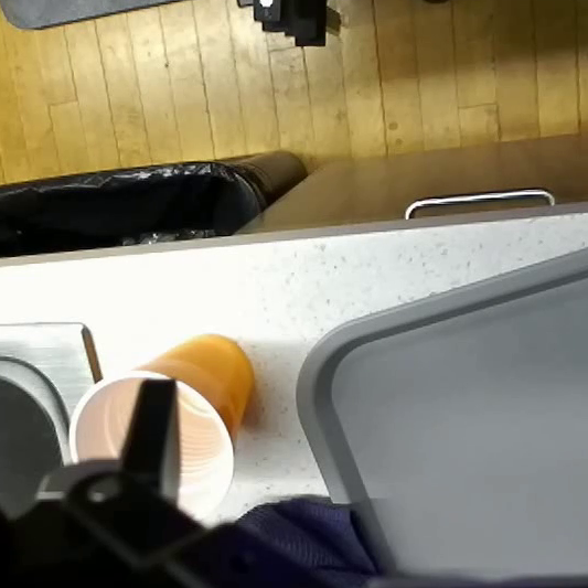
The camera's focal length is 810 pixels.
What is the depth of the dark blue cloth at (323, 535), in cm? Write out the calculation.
Physical size ≈ 7.9 cm
Opposite edges: (273, 503), (377, 569)
Apparent size = √((377 − 273)² + (569 − 503)²) = 123 px
Distance from the camera = focal length × physical size / apparent size = 810 × 7.9 / 123 = 52.0 cm
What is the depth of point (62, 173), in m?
1.462
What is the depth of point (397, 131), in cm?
129.5
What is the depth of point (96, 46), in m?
1.376
